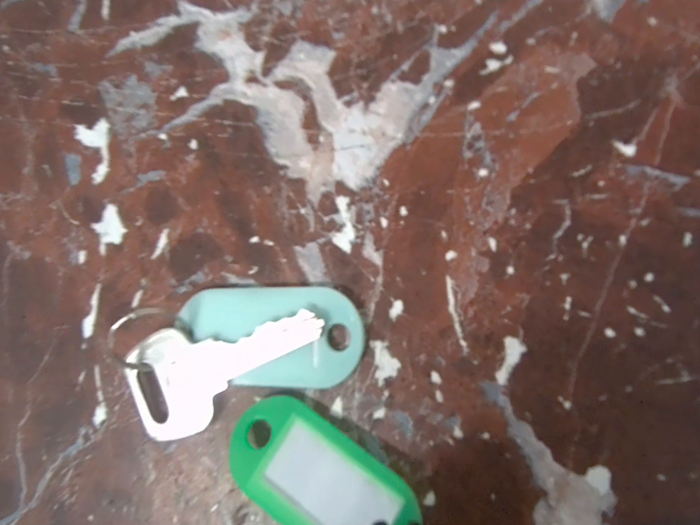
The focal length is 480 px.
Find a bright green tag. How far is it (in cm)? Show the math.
Pixel: (302, 470)
Opposite edges: (282, 524), (354, 442)
Span in the image = sqrt((354 - 282)**2 + (524 - 442)**2) = 109 px
Real span ~ 2.4 cm
Distance = focal length * real span / span in the image = 480 * 2.4 / 109 = 10.6 cm
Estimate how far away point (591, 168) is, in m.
0.105
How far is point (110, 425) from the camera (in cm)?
12.6
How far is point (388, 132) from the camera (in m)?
0.115
